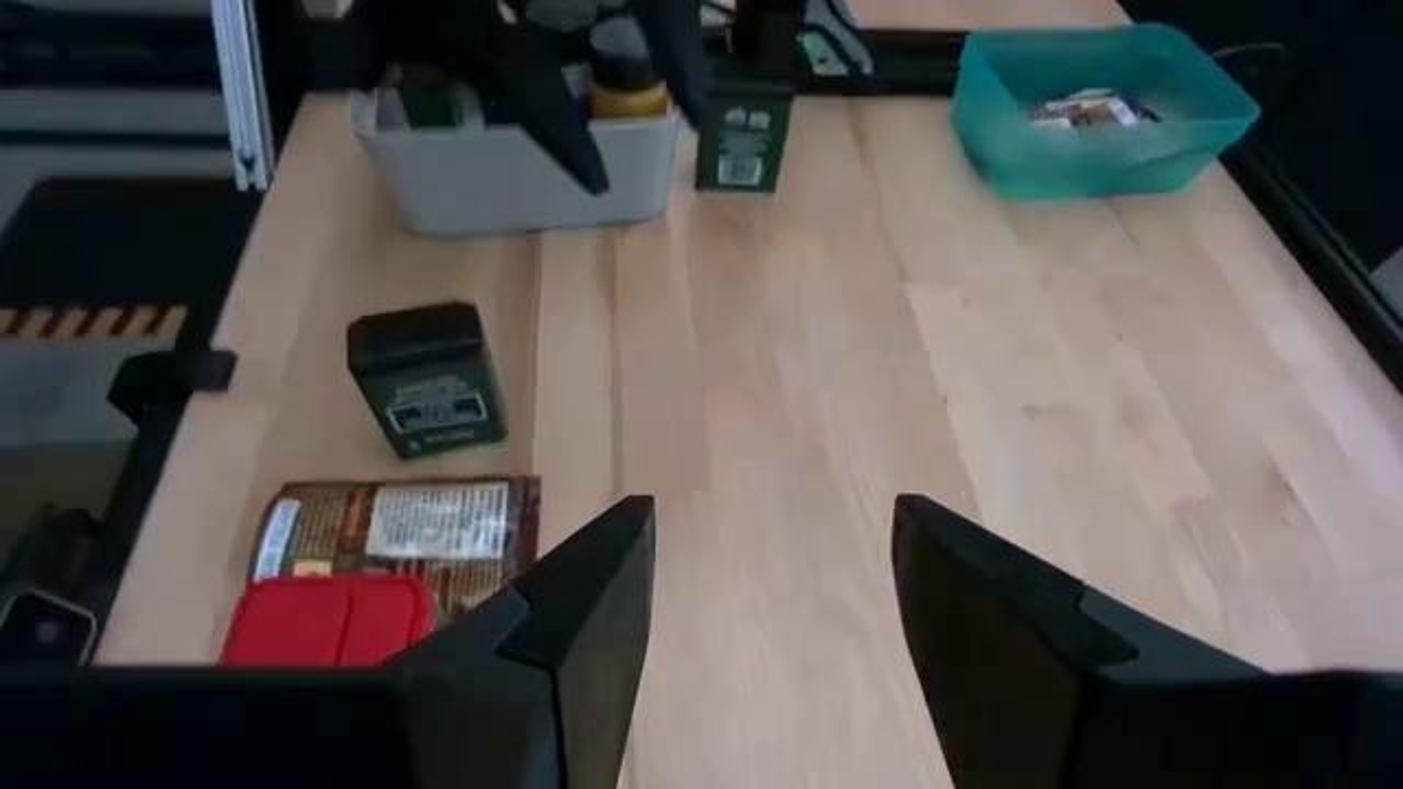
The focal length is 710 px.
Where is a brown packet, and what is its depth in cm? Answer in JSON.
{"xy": [435, 529], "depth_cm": 33.9}
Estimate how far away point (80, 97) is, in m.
0.522
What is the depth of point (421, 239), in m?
0.455
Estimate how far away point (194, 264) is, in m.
1.455
